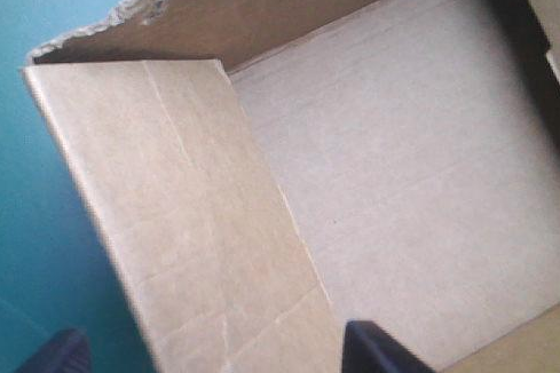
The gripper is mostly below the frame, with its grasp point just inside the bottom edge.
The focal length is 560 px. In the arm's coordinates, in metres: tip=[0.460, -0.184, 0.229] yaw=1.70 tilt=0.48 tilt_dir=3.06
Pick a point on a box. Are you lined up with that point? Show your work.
Box: at (302, 150)
Going straight down, the gripper lands at: (179, 317)
Error right in the image ≈ 0.062 m
Error up in the image ≈ 0.080 m
Image right, in the arm's axes = (cos(yaw), sin(yaw)) = (cos(1.70), sin(1.70)) = (-0.129, 0.992)
Image up, in the arm's axes = (-sin(yaw), cos(yaw)) = (-0.992, -0.129)
Move = error right × image right + error up × image up = 0.062 × (-0.129, 0.992) + 0.080 × (-0.992, -0.129) = (-0.087, 0.051) m
New position = tip + move = (0.460, -0.184) + (-0.087, 0.051) = (0.373, -0.133) m
Distance to move = √((-0.087)² + 0.051²) = 0.101 m
Lined up (within 0.02 m)? 0.101 ≥ 0.02, so no
